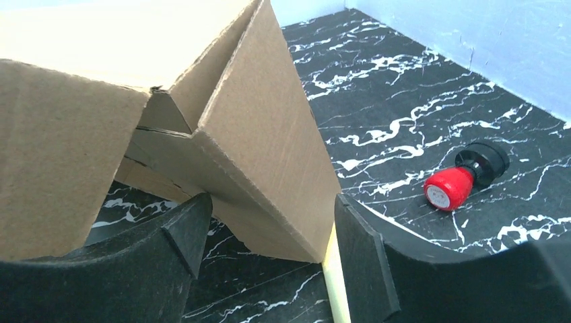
Not the pixel distance, the real one: how far is the spot at <256, 110> from the spot at <198, 250>? Reply in plain English. I'd say 2.6 inches.
The spot at <359, 131> closer than the spot at <99, 234>? Write 1 for yes and 0 for no. 0
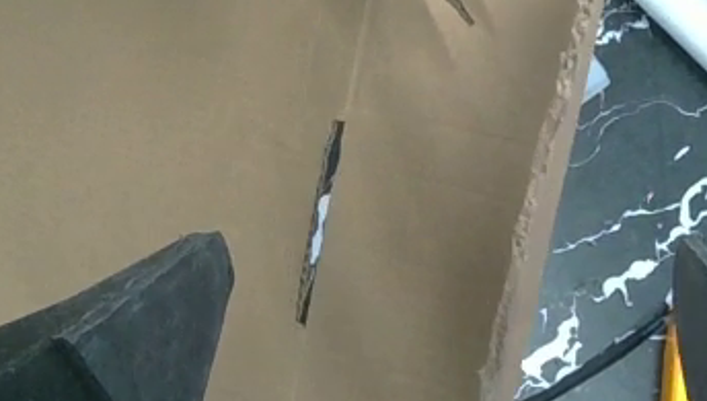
Not the pixel distance, the real one: how far is the spot at <336, 330> from the spot at <344, 11>? Reply in plain English. I'd say 3.5 inches.
The spot at <109, 229> closer than the spot at <336, 330>? Write 1 for yes and 0 for no. 0
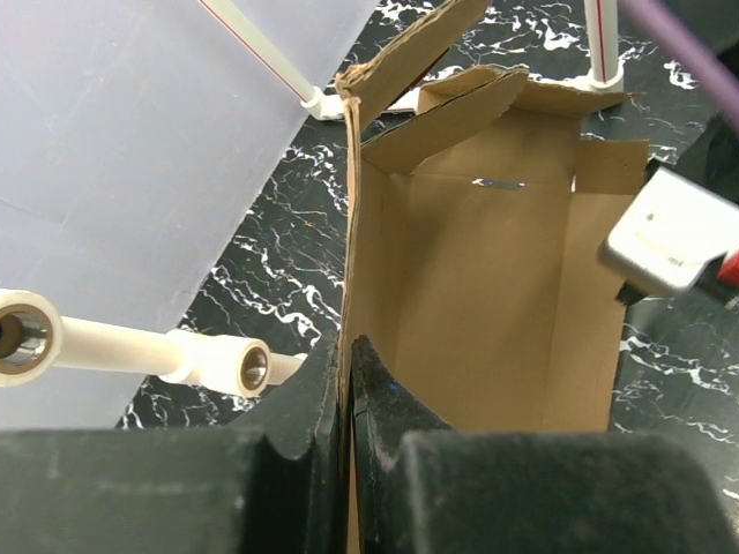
Not the pixel distance, the real one: how far is the spot at <663, 251> from the spot at <30, 315>? Reply in plain English. I'd say 10.6 inches.
The spot at <709, 269> closer than the spot at <221, 274>? Write 1 for yes and 0 for no. 1
